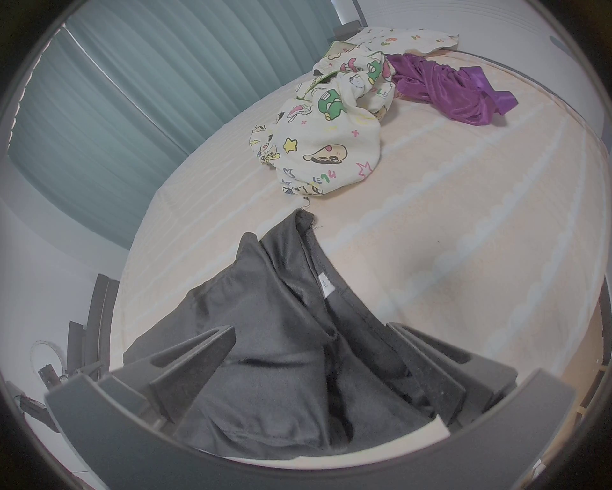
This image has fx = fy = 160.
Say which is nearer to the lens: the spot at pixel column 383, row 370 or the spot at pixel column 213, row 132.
The spot at pixel column 383, row 370.

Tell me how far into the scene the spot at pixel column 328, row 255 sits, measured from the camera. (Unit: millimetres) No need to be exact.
163 millimeters.

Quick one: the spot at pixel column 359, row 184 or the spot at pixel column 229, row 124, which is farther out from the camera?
The spot at pixel column 229, row 124.

